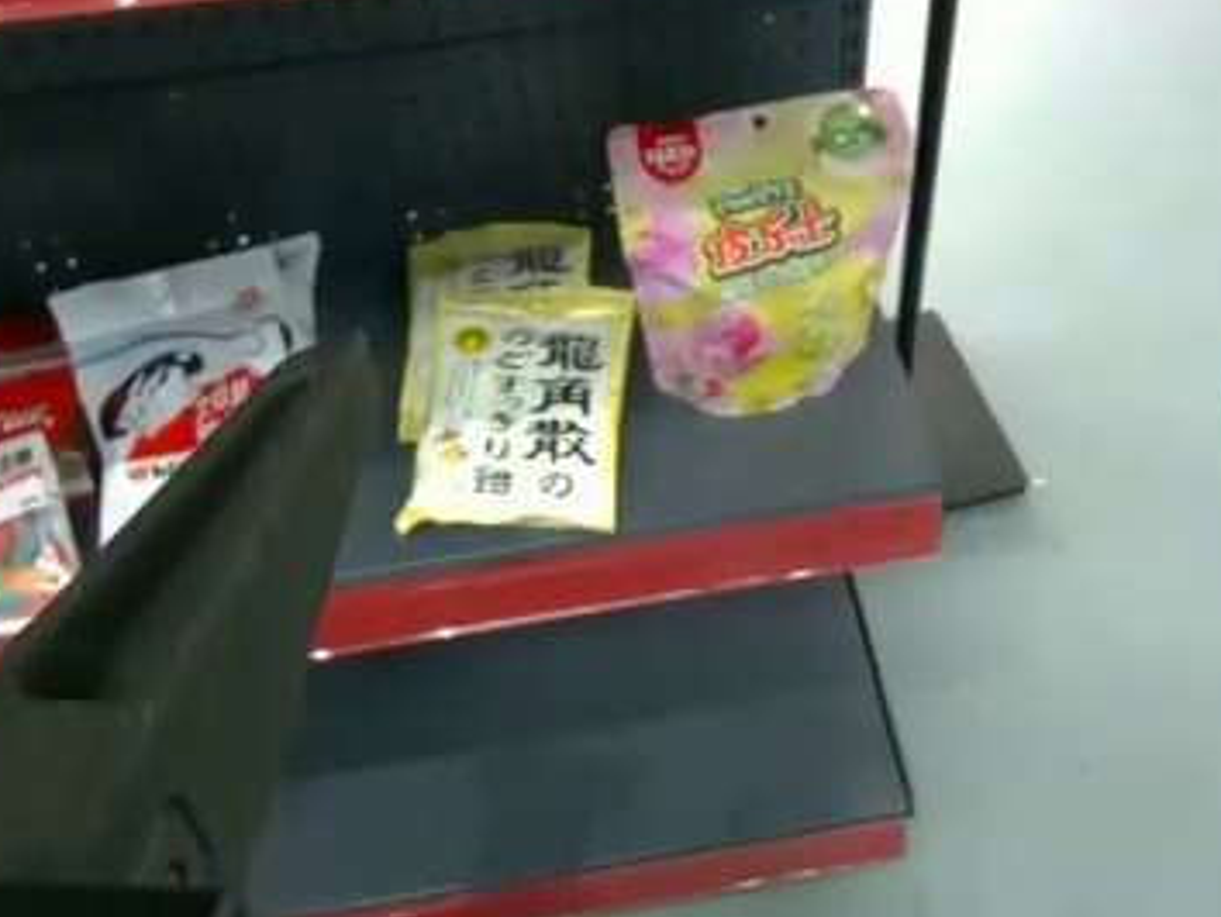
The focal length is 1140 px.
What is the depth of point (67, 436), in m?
0.703
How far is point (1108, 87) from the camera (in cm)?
180.1
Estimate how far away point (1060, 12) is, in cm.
192.1
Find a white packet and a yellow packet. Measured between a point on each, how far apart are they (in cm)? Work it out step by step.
White packet: pixel (181, 336), depth ≈ 73.0 cm
Yellow packet: pixel (519, 456), depth ≈ 69.8 cm
Gap across the image ≈ 23.7 cm
Depth gap = 73.0 − 69.8 = 3.2 cm
Total distance = √(gap across the image² + depth gap²) = √(23.7² + 3.2²) = 23.9 cm
